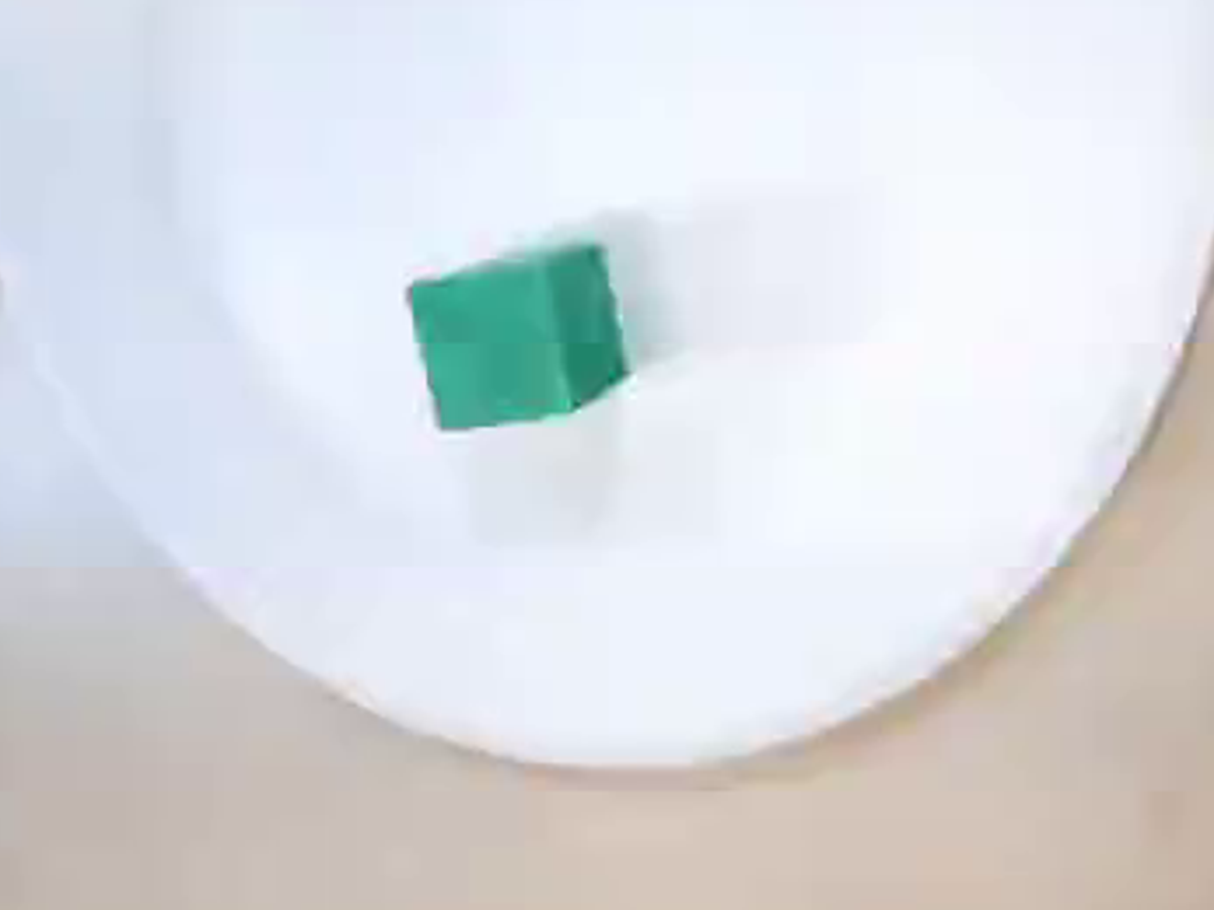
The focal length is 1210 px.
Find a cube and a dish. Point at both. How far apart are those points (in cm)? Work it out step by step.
Cube: at (523, 341), depth: about 17.7 cm
Dish: at (918, 36), depth: about 16.1 cm
Offset in the image plane: about 6.4 cm
Depth offset = 17.7 - 16.1 = 1.6 cm
Straight-line distance = sqrt(offset in the image plane^2 + depth offset^2) = sqrt(6.4^2 + 1.6^2) = 6.6 cm
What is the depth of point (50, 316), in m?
0.21
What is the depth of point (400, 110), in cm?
18.6
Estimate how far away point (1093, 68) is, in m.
0.15
